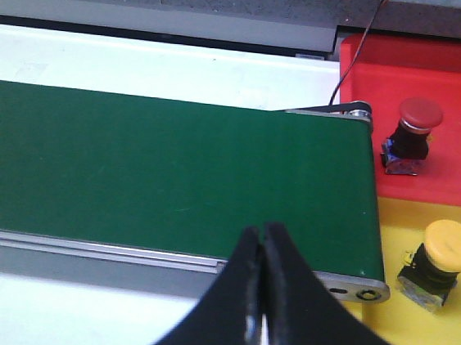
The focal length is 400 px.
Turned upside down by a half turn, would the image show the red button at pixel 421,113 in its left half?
yes
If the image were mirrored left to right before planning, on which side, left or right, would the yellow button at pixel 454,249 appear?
left
